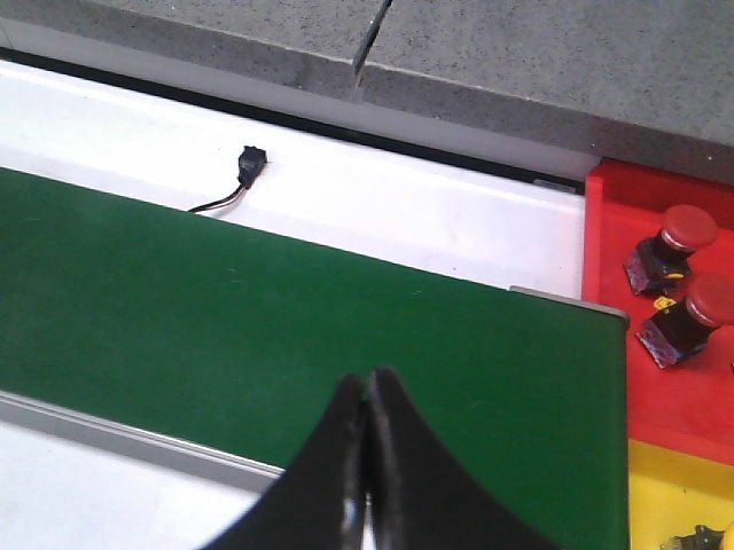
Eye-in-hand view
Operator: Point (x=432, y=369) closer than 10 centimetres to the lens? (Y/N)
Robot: N
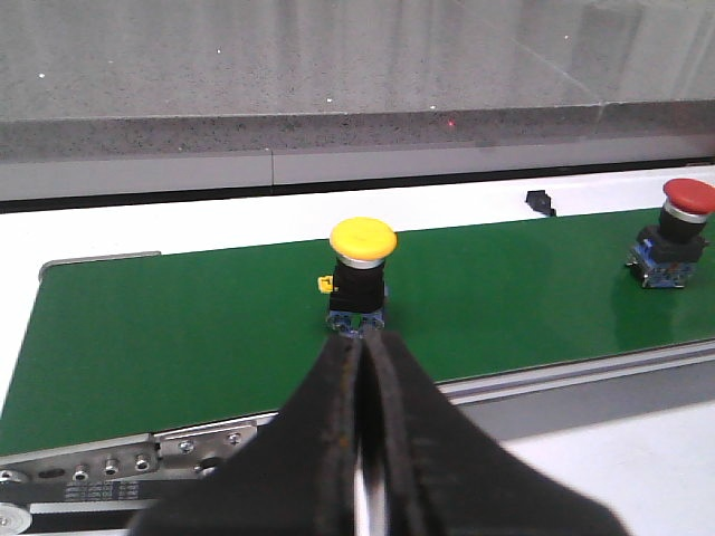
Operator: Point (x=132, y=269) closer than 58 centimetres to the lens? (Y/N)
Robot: Y
